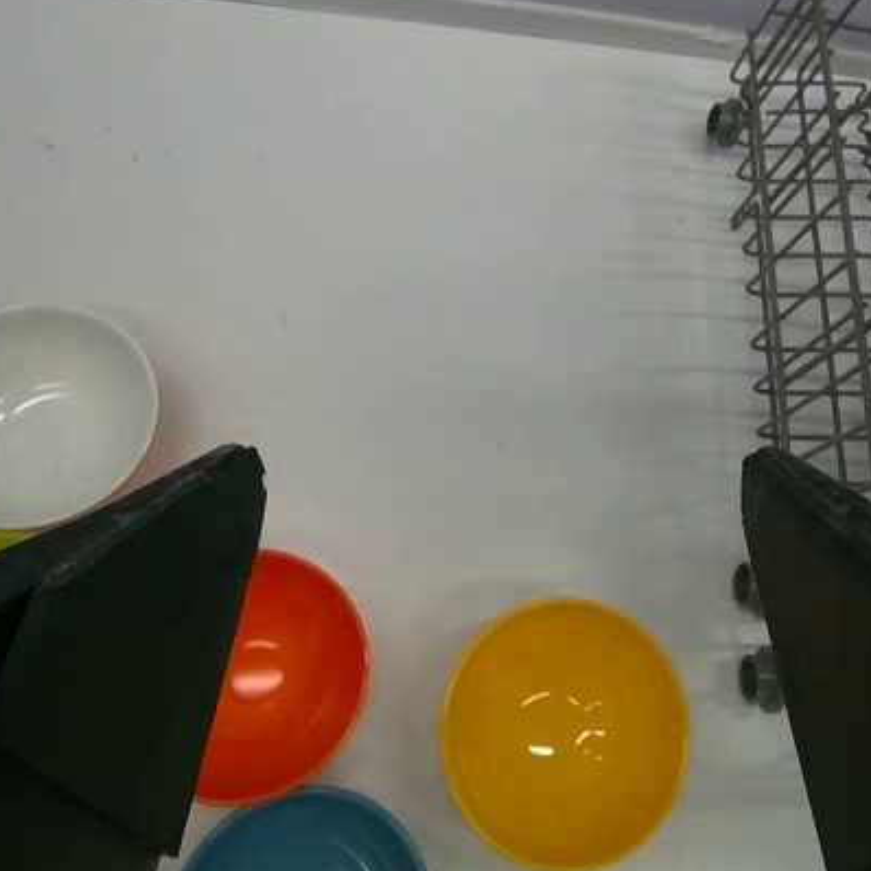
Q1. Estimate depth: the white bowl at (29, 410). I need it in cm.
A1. Maybe 45.0 centimetres.

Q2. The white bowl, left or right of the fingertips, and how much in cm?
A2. Looks like 26.3 centimetres to the left.

